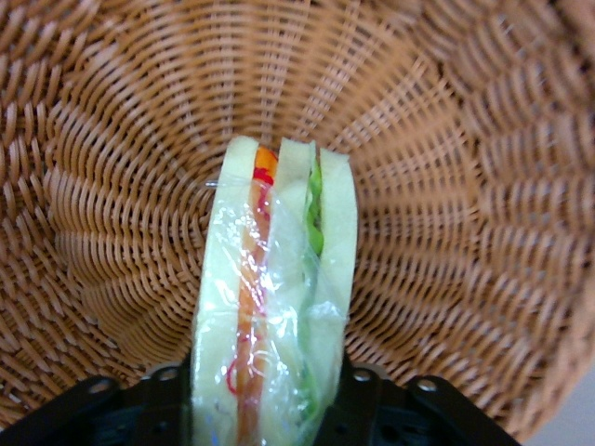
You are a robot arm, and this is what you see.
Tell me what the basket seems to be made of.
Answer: The basket seems to be made of woven wicker or a similar cane-like material.
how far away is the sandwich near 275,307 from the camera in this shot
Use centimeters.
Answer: About 11.3cm.
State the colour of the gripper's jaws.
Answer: The gripper's jaws are black.
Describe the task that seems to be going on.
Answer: A gripper seems to be picking up a wrapped sandwich from a wicker basket or placing it there.
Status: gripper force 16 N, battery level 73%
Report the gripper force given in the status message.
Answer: The gripper force is 16 N.
